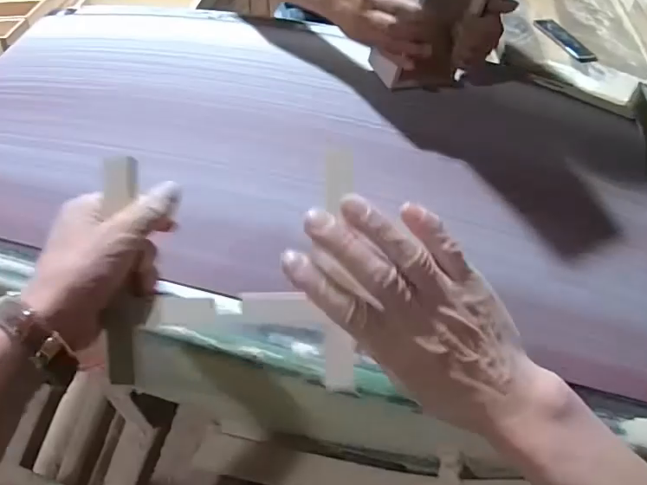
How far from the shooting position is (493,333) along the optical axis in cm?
29.3

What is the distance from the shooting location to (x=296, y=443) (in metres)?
0.559

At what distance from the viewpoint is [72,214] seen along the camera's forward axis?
1.026 feet

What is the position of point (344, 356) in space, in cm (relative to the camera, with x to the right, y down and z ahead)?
(1.3, 7.0, 32.6)

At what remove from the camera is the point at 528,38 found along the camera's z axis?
108.8 centimetres

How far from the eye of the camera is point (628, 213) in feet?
1.864

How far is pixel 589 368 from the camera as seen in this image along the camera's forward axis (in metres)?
0.446

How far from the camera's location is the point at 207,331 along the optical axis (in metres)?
0.442

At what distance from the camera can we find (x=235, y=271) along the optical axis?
500 mm

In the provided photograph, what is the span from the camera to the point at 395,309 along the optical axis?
28.3 cm
